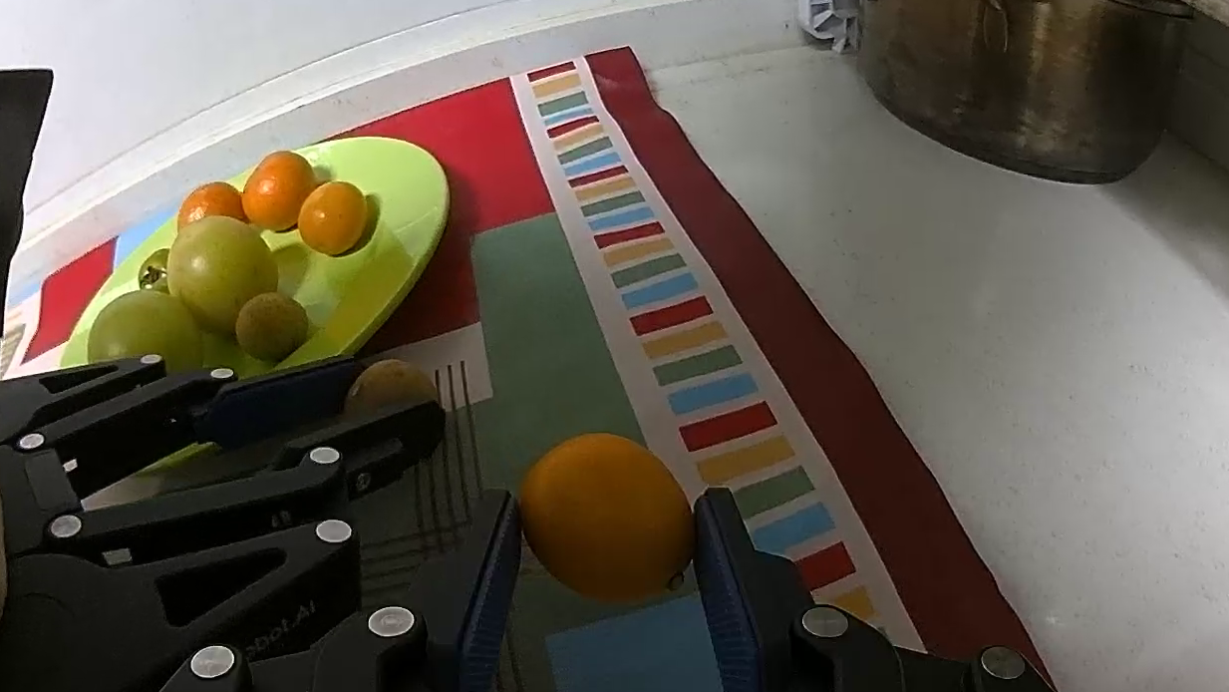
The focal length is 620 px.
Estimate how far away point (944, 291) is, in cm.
19.6
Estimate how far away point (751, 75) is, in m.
0.340
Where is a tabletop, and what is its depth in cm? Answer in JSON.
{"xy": [1047, 353], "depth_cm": 16.9}
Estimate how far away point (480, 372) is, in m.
0.199
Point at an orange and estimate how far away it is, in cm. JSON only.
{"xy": [605, 515], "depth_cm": 10.9}
